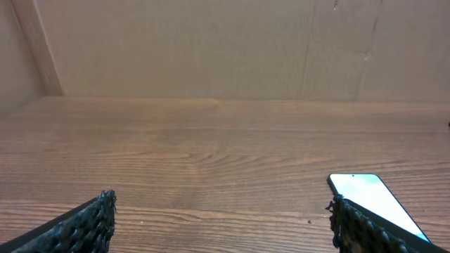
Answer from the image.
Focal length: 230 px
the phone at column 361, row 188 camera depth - 0.321 m
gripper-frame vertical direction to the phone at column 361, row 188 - down
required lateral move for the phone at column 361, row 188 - right
